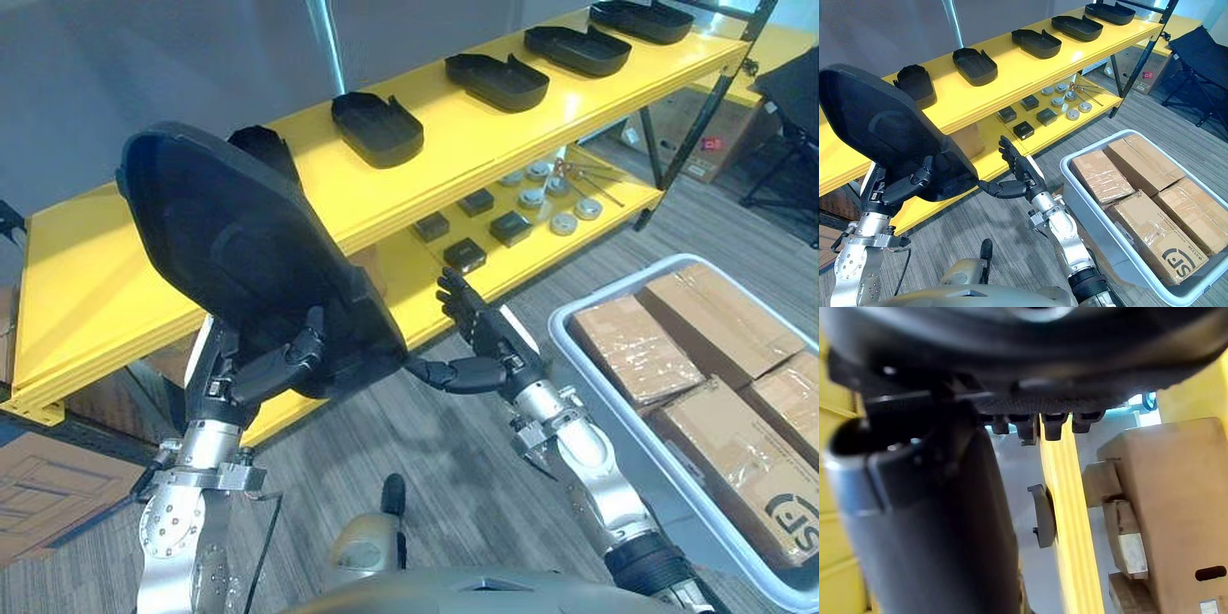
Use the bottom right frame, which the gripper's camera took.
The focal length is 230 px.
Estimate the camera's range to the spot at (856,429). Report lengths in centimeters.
5 centimeters

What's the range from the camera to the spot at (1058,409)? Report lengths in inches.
3 inches

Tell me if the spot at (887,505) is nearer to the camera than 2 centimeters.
no

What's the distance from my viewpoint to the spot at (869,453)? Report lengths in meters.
0.05 meters

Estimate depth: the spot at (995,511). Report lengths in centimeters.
7 centimeters

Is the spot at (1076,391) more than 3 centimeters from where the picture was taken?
yes

